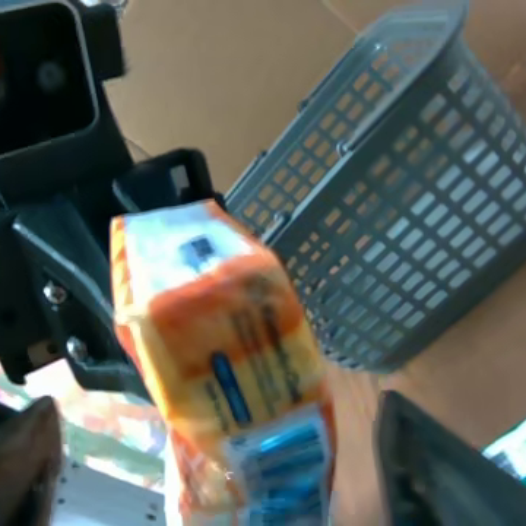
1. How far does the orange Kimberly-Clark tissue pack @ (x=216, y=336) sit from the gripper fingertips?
1.6 inches.
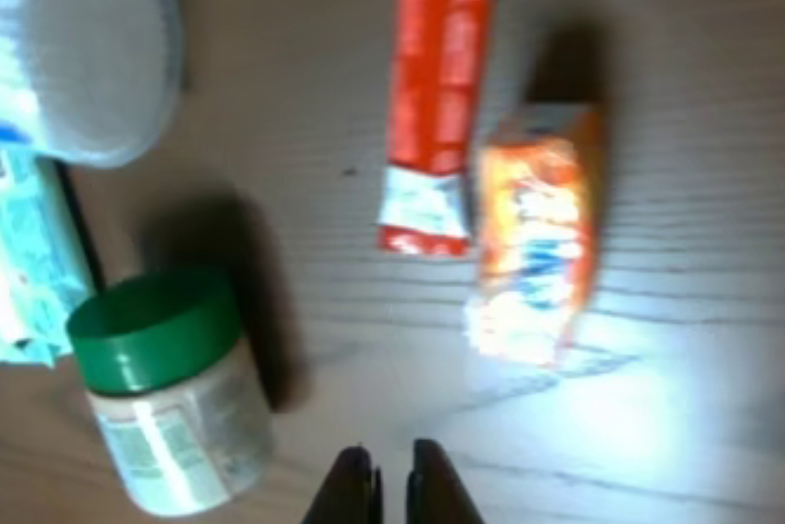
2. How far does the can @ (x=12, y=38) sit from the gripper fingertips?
7.6 inches.
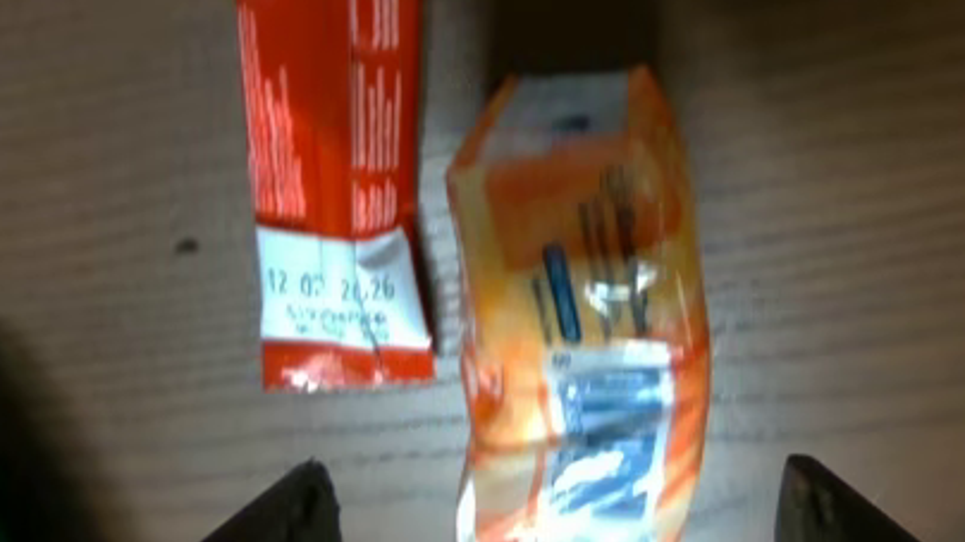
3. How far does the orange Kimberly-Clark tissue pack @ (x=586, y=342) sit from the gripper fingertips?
0.9 inches.
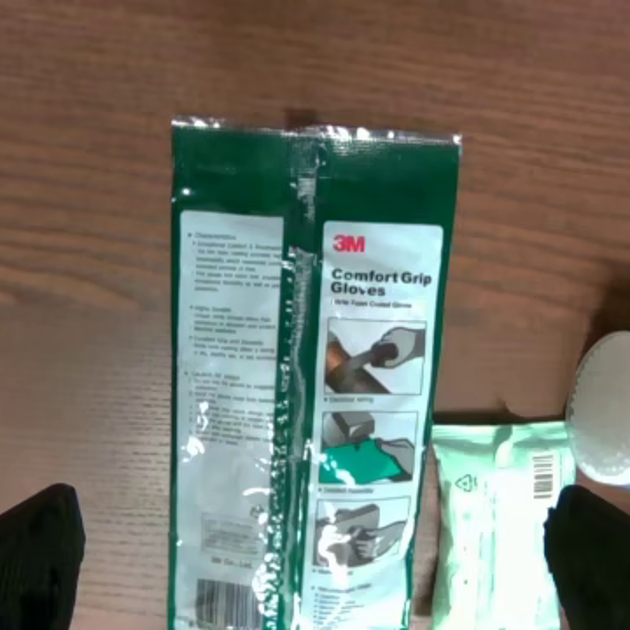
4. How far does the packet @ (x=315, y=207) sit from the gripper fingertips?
7.9 inches.
